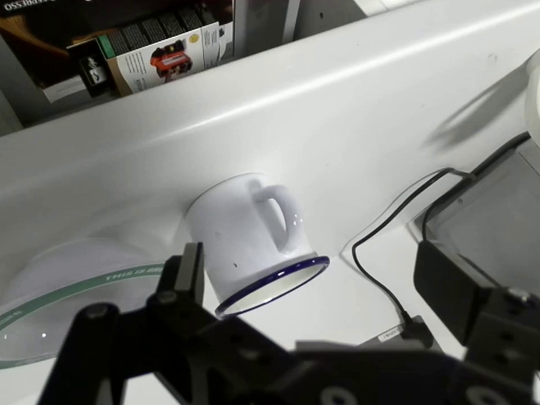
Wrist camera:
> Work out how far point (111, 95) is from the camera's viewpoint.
About 413 millimetres.
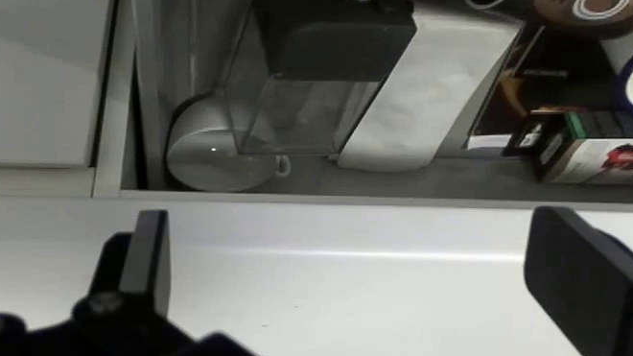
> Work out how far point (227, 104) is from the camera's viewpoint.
About 532 millimetres.
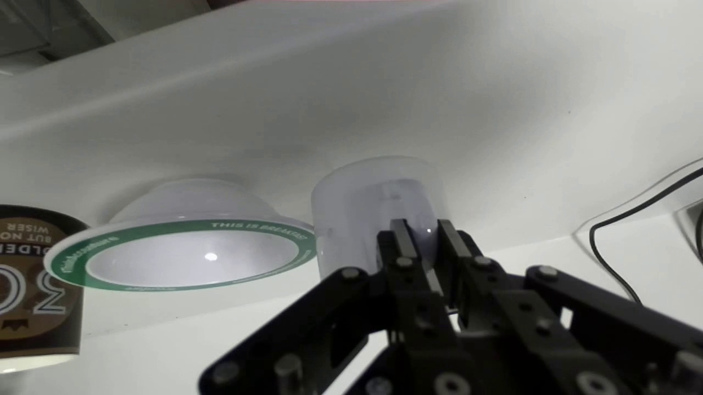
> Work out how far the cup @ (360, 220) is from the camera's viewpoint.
About 179 millimetres.
